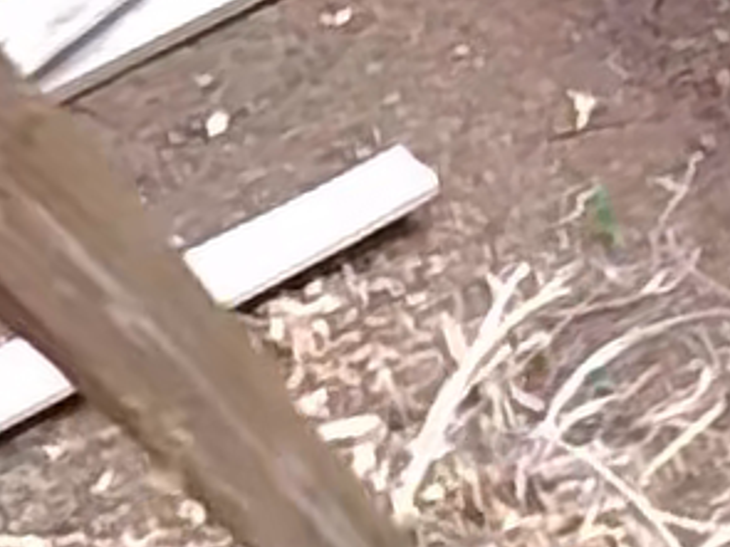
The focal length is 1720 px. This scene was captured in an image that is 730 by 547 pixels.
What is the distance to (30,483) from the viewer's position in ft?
2.58

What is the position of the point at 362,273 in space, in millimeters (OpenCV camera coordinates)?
(-1, 0, 861)

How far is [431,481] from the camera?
0.76 meters

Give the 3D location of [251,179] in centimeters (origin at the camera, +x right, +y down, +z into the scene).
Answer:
(-6.0, -5.0, 92.9)

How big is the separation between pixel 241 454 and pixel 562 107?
69.3 centimetres

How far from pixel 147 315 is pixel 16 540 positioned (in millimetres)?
529

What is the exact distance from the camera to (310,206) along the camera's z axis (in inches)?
33.82

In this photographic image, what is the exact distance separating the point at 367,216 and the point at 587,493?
0.20 meters

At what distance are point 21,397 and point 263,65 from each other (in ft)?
0.93

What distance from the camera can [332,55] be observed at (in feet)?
3.31

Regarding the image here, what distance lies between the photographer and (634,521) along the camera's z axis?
0.72 metres

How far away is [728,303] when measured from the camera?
0.83m

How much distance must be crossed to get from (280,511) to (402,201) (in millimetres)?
573

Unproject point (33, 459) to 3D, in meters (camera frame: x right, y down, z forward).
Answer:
(-0.147, 0.082, 0.797)

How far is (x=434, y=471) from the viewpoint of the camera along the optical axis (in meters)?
0.77

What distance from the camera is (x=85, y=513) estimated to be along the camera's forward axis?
0.77 meters

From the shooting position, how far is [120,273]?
244 mm

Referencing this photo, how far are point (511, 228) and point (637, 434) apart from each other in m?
0.16
